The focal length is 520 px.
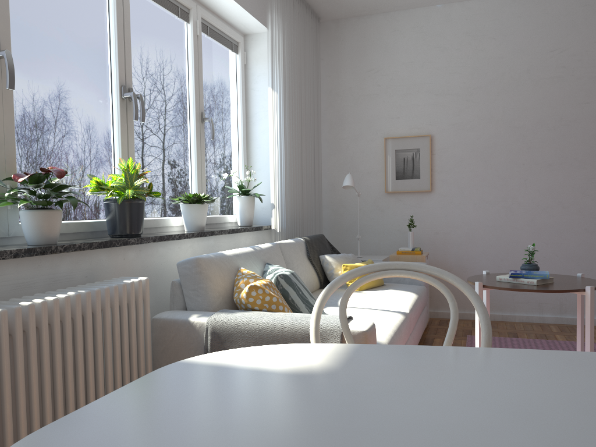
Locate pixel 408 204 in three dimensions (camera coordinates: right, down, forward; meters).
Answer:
(1.06, -0.27, 4.93)

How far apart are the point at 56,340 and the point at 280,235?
94.7 inches

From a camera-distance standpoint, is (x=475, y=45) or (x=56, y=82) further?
(x=475, y=45)

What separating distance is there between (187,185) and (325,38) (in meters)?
2.59

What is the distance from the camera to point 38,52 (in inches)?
87.1

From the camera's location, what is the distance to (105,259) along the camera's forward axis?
2234mm

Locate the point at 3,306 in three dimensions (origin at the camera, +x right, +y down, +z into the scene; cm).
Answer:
(-89, 22, 156)

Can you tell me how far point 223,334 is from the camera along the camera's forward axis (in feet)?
6.94

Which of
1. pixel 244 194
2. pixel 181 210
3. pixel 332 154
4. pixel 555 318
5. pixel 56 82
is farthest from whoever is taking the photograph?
pixel 332 154

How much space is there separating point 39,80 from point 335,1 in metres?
3.14

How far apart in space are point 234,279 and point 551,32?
12.2 feet

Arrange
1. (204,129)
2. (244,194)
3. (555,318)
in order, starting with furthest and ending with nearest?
(555,318) > (244,194) > (204,129)

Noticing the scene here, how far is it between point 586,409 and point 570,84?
448 cm

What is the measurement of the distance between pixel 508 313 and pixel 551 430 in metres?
4.38

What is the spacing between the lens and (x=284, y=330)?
79.9 inches

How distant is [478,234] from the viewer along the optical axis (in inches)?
187

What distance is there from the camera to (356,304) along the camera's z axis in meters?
3.25

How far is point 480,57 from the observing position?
4.66 m

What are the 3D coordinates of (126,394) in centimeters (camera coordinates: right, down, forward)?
(-26, 25, 79)

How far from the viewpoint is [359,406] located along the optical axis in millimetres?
724

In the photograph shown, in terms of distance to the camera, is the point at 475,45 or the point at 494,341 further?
the point at 475,45

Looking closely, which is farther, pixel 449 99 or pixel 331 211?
pixel 331 211

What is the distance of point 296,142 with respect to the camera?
172 inches
